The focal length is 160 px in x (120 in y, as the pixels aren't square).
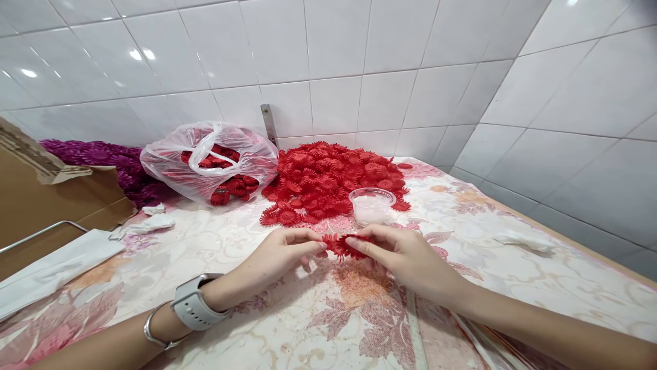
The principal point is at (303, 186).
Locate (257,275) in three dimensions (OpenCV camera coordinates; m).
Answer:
(-0.044, 0.113, 0.155)

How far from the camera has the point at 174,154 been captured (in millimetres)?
340

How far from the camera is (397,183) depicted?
0.374 meters

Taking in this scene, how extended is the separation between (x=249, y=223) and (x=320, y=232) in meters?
0.140

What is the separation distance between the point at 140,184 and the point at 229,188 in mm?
240

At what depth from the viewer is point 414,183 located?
410 mm

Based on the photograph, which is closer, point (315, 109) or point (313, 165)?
point (313, 165)

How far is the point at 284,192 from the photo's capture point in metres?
0.377

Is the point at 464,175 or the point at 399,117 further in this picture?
the point at 464,175

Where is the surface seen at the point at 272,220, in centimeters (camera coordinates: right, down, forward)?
(-6.0, 9.0, 31.7)

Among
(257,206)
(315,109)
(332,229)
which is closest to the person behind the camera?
(332,229)

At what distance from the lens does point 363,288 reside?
7.49 inches

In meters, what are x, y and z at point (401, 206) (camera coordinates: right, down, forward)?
(0.197, 0.053, 0.324)

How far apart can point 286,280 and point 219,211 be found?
0.805 ft

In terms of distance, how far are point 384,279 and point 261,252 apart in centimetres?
15.6

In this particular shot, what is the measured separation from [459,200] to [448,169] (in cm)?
43.5

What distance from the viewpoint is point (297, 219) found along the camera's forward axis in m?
0.310

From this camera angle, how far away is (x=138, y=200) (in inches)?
15.71

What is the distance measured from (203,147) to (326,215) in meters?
0.283

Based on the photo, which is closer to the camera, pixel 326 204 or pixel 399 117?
pixel 326 204

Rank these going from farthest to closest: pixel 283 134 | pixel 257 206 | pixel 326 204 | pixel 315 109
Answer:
pixel 283 134, pixel 315 109, pixel 257 206, pixel 326 204

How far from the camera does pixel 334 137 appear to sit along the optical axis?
577mm

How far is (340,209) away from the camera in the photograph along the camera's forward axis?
1.030 feet
